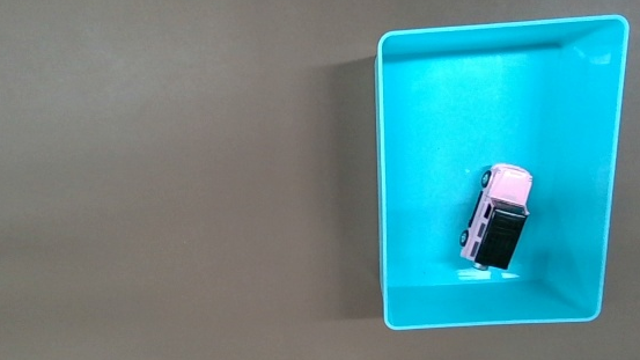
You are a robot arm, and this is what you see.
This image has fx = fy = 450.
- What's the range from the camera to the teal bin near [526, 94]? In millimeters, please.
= 493
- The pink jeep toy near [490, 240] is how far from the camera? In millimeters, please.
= 496
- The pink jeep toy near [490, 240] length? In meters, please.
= 0.120
